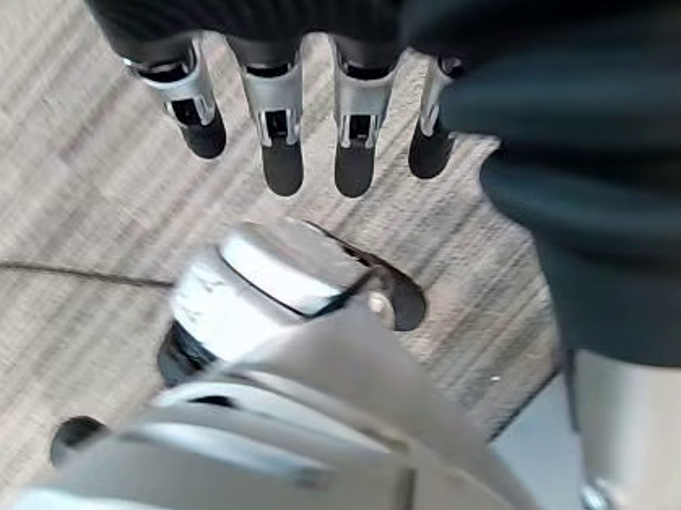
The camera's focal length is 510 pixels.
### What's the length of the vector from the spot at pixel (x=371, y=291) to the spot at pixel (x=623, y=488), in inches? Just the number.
7.1

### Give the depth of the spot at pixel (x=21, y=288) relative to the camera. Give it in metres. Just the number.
0.567

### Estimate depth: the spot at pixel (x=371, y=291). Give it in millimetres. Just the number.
255

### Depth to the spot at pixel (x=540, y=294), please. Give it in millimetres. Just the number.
606

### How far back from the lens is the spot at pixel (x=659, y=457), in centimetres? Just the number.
7.0

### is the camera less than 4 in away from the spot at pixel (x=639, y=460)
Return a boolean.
True

